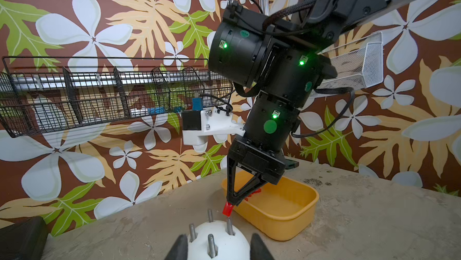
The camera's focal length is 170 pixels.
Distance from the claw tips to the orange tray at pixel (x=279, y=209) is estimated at 16.7 inches.
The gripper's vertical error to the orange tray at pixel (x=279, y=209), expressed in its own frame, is 10.6 inches down.
